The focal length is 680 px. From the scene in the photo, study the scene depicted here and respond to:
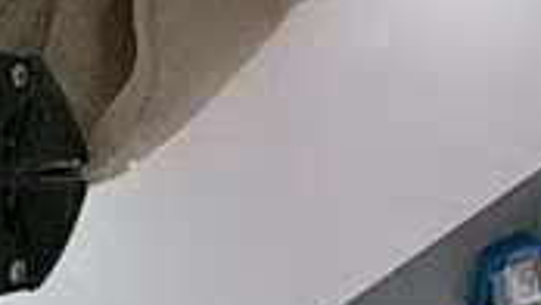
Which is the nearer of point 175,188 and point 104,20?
point 104,20

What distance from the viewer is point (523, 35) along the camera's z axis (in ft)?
1.542

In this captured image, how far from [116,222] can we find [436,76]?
0.229 m

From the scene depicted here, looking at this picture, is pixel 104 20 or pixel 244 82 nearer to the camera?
pixel 104 20

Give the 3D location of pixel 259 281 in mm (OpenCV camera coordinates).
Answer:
(-7, 91, 477)

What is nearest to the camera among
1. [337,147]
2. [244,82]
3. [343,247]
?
[244,82]

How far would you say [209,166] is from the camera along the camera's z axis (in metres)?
0.406

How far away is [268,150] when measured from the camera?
1.379 feet

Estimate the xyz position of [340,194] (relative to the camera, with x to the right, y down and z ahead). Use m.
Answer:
(0.049, 0.029, 0.468)

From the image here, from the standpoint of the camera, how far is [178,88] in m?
0.330

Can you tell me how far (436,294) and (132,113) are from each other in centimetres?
197.0

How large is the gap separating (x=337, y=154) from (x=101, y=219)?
0.157 metres

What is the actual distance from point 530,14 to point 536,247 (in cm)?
179.2

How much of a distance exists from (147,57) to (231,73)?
48mm

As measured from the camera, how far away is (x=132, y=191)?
1.281 feet

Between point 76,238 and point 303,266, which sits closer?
point 76,238

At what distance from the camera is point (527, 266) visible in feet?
6.831

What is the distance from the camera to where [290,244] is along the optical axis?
18.57 inches

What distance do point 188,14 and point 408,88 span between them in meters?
0.180

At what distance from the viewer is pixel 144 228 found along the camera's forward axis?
40.9 cm

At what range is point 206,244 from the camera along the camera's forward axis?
43.7 centimetres

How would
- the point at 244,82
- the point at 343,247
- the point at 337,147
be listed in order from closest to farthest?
1. the point at 244,82
2. the point at 337,147
3. the point at 343,247

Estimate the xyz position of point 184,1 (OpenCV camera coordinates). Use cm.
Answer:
(-4.0, -7.1, 32.3)
